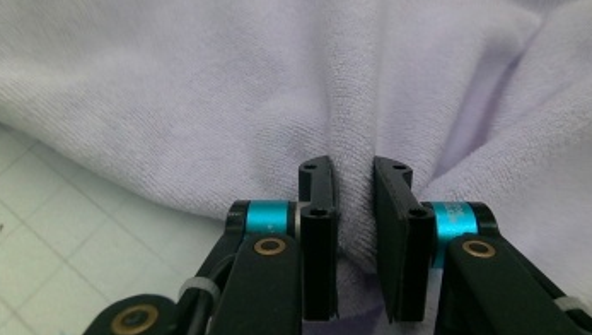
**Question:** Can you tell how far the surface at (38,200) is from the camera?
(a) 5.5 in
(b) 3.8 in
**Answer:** (a) 5.5 in

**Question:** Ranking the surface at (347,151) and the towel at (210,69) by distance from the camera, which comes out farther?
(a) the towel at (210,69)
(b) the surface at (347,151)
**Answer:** (a) the towel at (210,69)

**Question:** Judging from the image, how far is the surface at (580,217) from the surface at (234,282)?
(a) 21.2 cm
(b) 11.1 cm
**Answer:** (b) 11.1 cm

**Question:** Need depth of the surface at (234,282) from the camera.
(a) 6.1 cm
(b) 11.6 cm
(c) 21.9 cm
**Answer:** (a) 6.1 cm

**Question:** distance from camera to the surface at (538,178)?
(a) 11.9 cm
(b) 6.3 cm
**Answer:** (a) 11.9 cm

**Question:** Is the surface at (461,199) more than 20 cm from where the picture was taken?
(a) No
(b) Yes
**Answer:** (a) No

